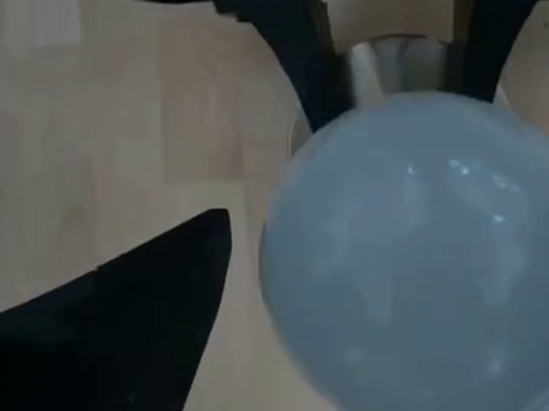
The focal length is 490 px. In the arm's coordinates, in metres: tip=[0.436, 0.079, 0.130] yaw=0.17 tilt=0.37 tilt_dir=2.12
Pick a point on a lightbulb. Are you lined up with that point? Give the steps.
Lightbulb: at (434, 256)
Going straight down, the gripper lands at: (390, 226)
Offset right in the picture ≈ 0.008 m
Offset up in the picture ≈ 0.001 m
Picture right, in the arm's axes = (cos(yaw), sin(yaw)) = (cos(0.17), sin(0.17)) = (0.986, 0.169)
Picture up, in the arm's axes = (-sin(yaw), cos(yaw)) = (-0.169, 0.986)
Move = offset right × picture right + offset up × picture up = 0.008 × (0.986, 0.169) + 0.001 × (-0.169, 0.986) = (0.008, 0.002) m
Goal = tip + move = (0.436, 0.079) + (0.008, 0.002) = (0.444, 0.081) m
Length of the move = √(0.008² + 0.002²) = 0.008 m
Lined up (within 0.02 m)? 0.008 < 0.02, so yes
